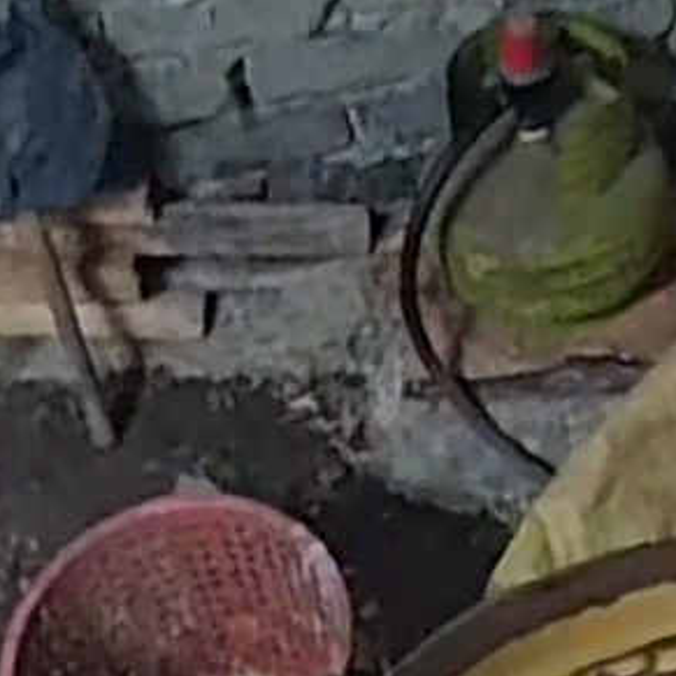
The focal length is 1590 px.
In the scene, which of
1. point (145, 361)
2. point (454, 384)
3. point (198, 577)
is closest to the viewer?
point (198, 577)

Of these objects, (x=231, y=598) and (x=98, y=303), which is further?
(x=98, y=303)

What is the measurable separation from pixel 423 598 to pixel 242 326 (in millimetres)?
404

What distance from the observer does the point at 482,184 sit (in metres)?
1.590

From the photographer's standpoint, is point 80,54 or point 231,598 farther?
point 80,54

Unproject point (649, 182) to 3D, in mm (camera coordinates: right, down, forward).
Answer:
(325, -162, 1661)

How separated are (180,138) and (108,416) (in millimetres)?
315

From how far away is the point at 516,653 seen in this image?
0.921 m

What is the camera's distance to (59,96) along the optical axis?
1684 mm

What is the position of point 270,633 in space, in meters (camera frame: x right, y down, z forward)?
(-0.064, 0.277, 1.482)

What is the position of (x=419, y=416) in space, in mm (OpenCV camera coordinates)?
(88, 86, 1721)

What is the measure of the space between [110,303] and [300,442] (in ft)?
0.883

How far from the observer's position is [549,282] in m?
1.625

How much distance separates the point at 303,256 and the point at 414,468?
301 millimetres

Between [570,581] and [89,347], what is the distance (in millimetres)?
1029

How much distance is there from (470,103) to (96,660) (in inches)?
25.76

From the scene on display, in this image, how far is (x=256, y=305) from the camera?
1868 millimetres

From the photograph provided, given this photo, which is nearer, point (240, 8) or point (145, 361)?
point (240, 8)

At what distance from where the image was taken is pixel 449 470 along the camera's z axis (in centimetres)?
168.4

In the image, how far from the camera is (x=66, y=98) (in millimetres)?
1684

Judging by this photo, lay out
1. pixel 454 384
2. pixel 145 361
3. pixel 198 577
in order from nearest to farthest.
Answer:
pixel 198 577
pixel 454 384
pixel 145 361

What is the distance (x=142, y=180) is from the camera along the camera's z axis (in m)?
1.768

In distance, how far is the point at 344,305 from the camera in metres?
1.868
